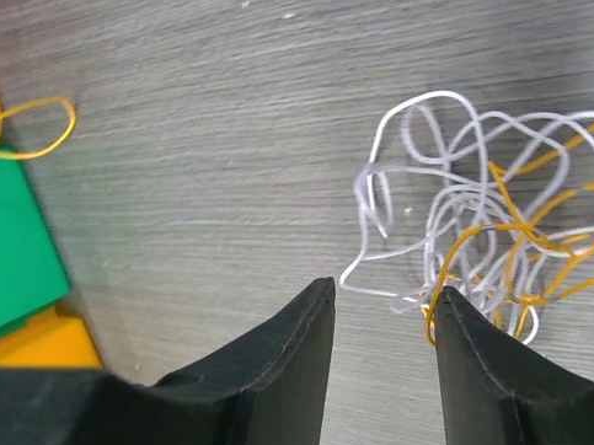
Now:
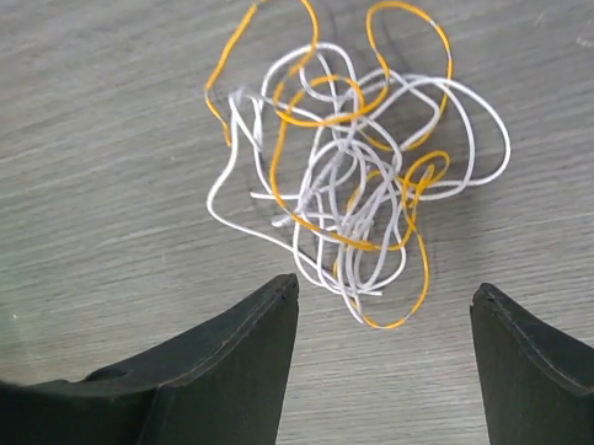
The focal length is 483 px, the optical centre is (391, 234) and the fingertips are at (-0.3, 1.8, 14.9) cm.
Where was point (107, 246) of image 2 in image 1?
[175, 226]
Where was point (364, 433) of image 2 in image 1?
[379, 436]
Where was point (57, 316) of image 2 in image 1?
[136, 272]
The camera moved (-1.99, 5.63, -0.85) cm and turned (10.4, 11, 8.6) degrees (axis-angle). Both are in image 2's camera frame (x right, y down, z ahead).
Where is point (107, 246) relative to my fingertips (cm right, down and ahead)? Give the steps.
Same point in image 1: (175, 226)
Lens distortion: small
Corrected for the turn = (175, 226) rotated by (-10.4, -11, -8.6) degrees = (54, 364)
Disparity in y = 364 - 246 = 118 px
Pixels from centre = 364 - 234 = 130 px
Depth = (focal length * move down - pixels from centre * move ahead) / disparity = (483 * 5.63 - 130 * (-0.85)) / 118 = (2719.29 - (-110.5)) / 118 = 2829.79 / 118 = 24.0 cm
Right of the camera ~ -14.3 cm
Down from the camera ~ 0.6 cm
From the fingertips = (right, down, depth) - fingertips = (-14.3, 0.6, 24.0) - (-0.3, 1.8, 14.9) = (-14.0, -1.2, 9.1) cm
If I closed now, would that point be between the fingertips? no
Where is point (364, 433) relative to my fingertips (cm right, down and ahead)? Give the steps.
Same point in image 1: (379, 436)
Lens distortion: small
Corrected for the turn = (379, 436) rotated by (-10.4, -11, -8.6) degrees = (320, 561)
Disparity in y = 561 - 433 = 128 px
Pixels from centre = 561 - 234 = 327 px
Depth = (focal length * move down - pixels from centre * move ahead) / disparity = (483 * 5.63 - 327 * (-0.85)) / 128 = (2719.29 - (-277.95)) / 128 = 2997.24 / 128 = 23.4 cm
Right of the camera = (x - centre x) * depth / focal length = (364 - 391) * 23.4 / 483 = -1.3 cm
Down from the camera = (y - centre y) * depth / focal length = (433 - 234) * 23.4 / 483 = 9.6 cm
From the fingertips = (right, down, depth) - fingertips = (-1.3, 9.6, 23.4) - (-0.3, 1.8, 14.9) = (-1.0, 7.8, 8.5) cm
If I closed now, would that point be between the fingertips? no
